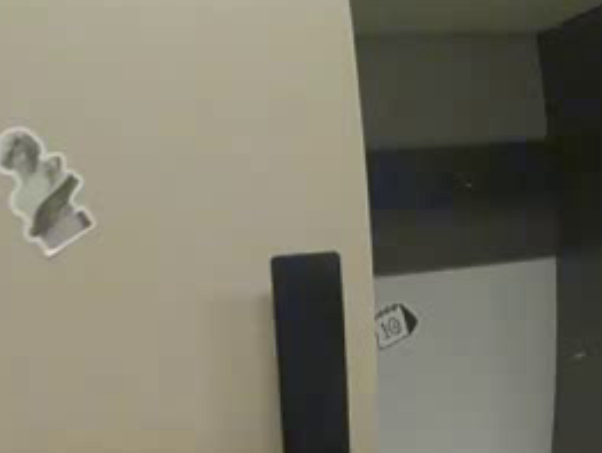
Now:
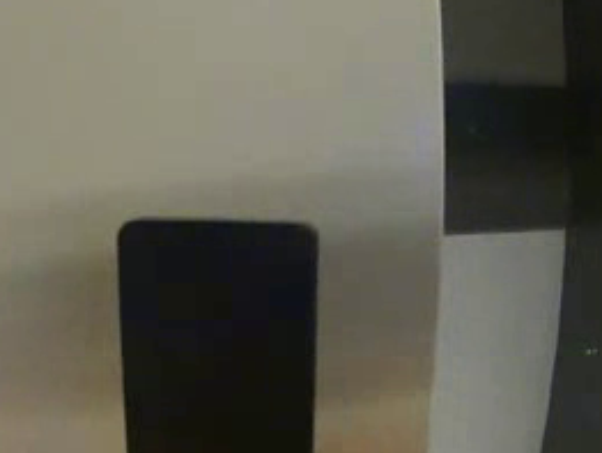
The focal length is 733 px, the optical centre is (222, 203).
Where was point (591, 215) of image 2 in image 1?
[574, 243]
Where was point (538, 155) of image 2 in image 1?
[529, 198]
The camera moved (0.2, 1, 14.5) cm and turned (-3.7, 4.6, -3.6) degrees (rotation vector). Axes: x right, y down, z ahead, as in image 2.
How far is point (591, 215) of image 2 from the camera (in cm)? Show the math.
In image 1: (574, 243)
Lens distortion: too large to triangulate
Depth by eye ~ 44.5 cm
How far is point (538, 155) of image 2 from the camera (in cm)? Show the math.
In image 1: (529, 198)
Lens distortion: too large to triangulate
Depth by eye ~ 46.9 cm
